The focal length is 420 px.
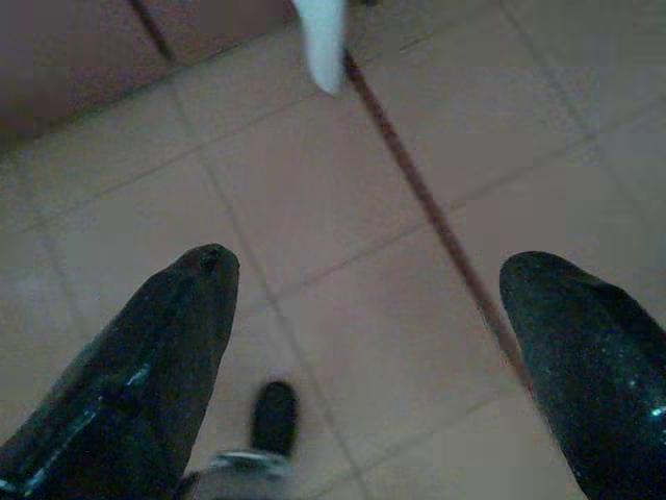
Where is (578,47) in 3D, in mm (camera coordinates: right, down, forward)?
(481, -389, 826)

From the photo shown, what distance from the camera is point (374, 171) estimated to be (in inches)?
28.19

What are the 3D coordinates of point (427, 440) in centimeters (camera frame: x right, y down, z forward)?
(14.3, 29.7, 64.1)

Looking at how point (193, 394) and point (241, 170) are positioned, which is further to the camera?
point (241, 170)

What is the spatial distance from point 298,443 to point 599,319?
660 millimetres

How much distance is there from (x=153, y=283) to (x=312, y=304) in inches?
24.23

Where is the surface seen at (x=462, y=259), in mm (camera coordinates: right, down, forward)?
(211, 24, 687)

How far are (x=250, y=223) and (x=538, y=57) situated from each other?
63.3 cm

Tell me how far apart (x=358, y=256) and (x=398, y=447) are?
0.983 feet

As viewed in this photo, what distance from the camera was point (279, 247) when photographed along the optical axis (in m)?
0.70

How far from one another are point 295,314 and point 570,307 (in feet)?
2.05

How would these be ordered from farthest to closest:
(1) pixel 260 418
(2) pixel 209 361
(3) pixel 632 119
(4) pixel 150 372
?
1. (3) pixel 632 119
2. (1) pixel 260 418
3. (2) pixel 209 361
4. (4) pixel 150 372

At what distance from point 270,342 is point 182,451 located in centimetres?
61.9

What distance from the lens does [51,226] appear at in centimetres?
72.2

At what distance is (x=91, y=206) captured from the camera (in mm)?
729

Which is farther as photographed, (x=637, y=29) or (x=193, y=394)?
(x=637, y=29)

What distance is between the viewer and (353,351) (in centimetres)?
66.8

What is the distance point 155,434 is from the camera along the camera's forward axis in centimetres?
6.3

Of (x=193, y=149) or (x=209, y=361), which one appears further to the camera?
(x=193, y=149)

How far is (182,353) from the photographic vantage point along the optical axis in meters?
0.07

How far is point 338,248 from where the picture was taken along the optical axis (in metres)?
0.70

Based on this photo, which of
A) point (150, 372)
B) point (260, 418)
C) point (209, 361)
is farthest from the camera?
point (260, 418)

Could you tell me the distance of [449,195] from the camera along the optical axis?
70.9cm
